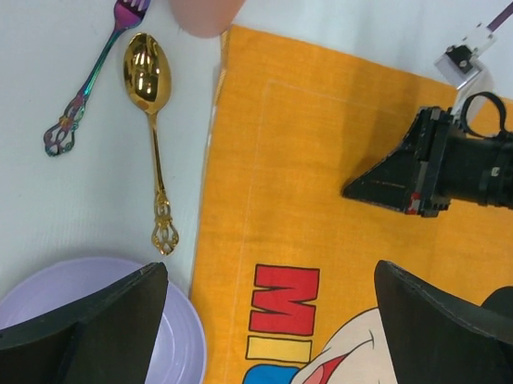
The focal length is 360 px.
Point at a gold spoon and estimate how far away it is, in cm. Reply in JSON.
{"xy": [147, 79], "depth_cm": 32.4}
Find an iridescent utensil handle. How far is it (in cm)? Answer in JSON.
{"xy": [59, 136], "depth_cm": 33.1}
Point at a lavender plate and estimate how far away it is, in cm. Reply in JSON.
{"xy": [179, 359], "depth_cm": 37.3}
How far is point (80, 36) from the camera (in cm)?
32.9
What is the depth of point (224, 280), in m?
0.379
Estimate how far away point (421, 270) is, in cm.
43.7
